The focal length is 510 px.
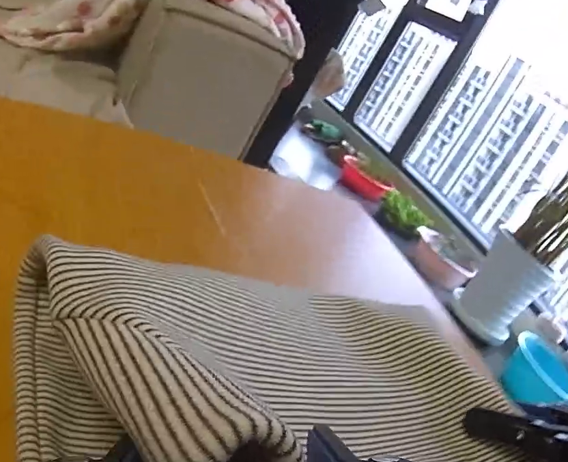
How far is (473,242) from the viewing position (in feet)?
8.200

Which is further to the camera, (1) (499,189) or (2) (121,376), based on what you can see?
(1) (499,189)

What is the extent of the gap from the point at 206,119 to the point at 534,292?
5.024 ft

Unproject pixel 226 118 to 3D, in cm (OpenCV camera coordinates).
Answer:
(-9.1, -18.7, 83.2)

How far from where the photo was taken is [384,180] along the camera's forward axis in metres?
2.904

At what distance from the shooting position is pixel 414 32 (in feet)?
10.445

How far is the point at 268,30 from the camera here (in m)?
0.871

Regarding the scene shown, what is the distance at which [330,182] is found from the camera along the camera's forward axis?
8.941ft

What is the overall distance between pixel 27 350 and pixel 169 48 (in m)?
0.647

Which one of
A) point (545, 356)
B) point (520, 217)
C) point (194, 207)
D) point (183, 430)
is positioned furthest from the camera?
point (520, 217)

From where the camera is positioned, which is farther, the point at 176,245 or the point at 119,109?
the point at 119,109

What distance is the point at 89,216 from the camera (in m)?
0.335

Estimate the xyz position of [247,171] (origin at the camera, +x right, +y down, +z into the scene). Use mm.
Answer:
(-40, -67, 568)

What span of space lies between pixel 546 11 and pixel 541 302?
59.42 inches

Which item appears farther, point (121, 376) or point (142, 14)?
point (142, 14)

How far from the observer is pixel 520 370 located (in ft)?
5.553

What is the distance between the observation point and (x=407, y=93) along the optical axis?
3.182m

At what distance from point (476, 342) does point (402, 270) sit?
156.1 cm

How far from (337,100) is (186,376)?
150.38 inches

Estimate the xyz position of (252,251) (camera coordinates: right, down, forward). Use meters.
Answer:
(-0.025, 0.017, 0.410)

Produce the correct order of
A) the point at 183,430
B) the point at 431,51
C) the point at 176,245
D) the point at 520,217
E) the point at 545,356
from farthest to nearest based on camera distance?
the point at 431,51
the point at 520,217
the point at 545,356
the point at 176,245
the point at 183,430

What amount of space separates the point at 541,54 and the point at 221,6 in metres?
2.162

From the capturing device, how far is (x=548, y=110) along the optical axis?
2.292m
